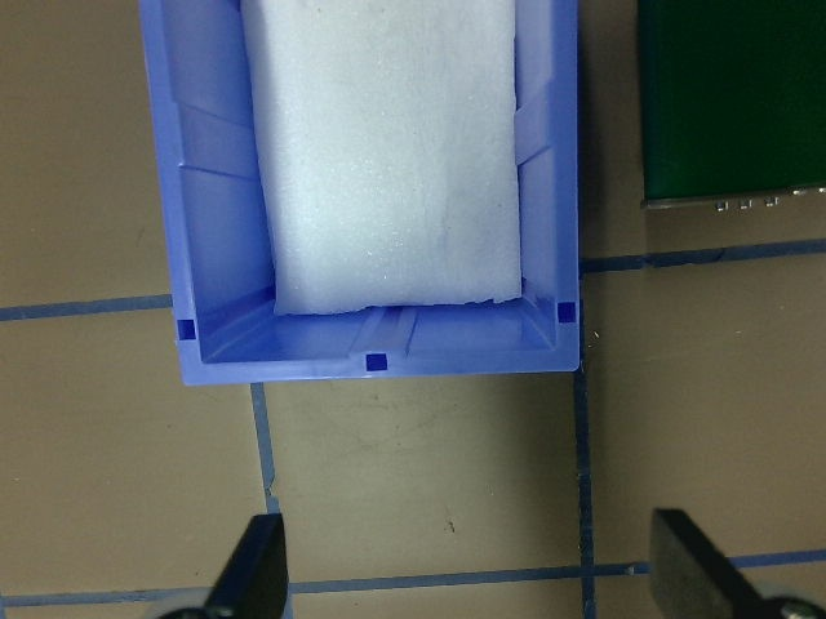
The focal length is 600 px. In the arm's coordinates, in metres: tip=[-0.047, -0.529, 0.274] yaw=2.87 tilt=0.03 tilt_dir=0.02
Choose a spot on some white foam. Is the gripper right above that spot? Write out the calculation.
White foam: at (385, 102)
Going straight down, the gripper lands at: (447, 343)
Offset right in the picture ≈ -0.037 m
Offset up in the picture ≈ 0.163 m
Picture right, in the arm's axes = (cos(yaw), sin(yaw)) = (cos(2.87), sin(2.87)) = (-0.963, 0.268)
Picture up, in the arm's axes = (-sin(yaw), cos(yaw)) = (-0.268, -0.963)
Move = offset right × picture right + offset up × picture up = -0.037 × (-0.963, 0.268) + 0.163 × (-0.268, -0.963) = (-0.008, -0.167) m
New position = tip + move = (-0.047, -0.529) + (-0.008, -0.167) = (-0.055, -0.696) m
Length of the move = √((-0.008)² + (-0.167)²) = 0.167 m
Lined up (within 0.02 m)? 0.167 ≥ 0.02, so no
